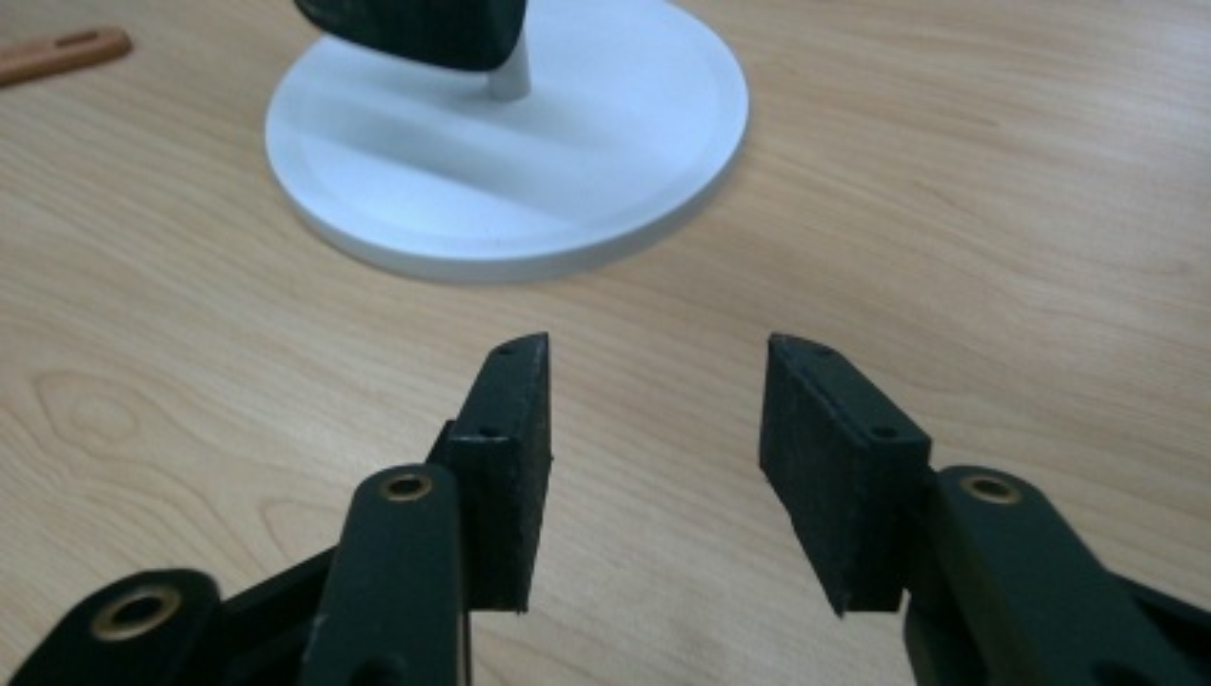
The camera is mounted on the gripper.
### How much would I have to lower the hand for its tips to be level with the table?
7.3 cm.

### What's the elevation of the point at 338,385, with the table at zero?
0.0 cm.

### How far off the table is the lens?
16.8 cm.

